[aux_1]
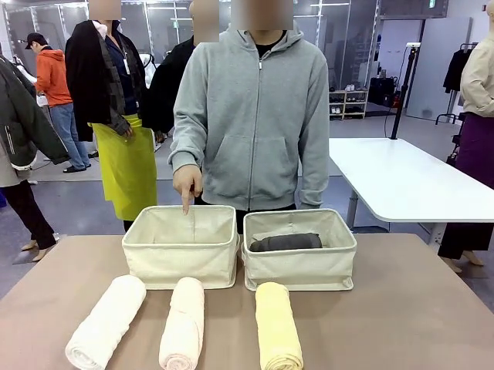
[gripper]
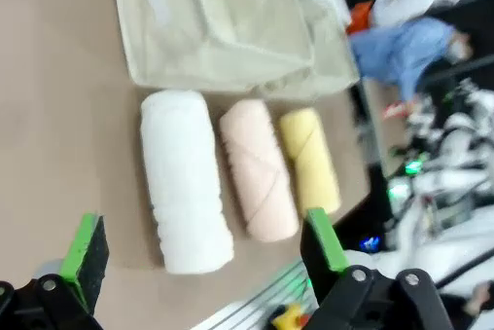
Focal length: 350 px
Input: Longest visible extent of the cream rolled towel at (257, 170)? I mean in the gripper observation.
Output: 21.3cm
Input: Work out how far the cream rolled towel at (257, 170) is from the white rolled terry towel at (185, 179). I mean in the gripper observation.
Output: 16.0cm
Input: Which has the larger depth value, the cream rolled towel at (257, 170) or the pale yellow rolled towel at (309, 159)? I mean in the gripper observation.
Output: The pale yellow rolled towel
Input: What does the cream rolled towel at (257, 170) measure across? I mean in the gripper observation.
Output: 8.3cm
